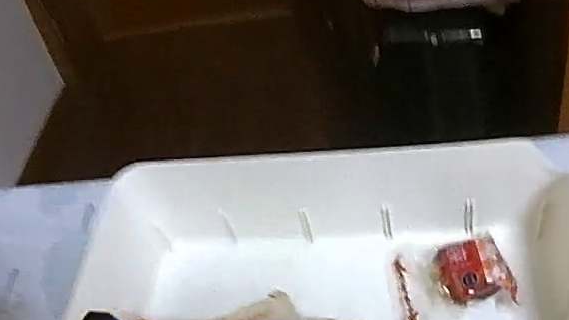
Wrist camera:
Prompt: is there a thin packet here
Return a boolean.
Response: true

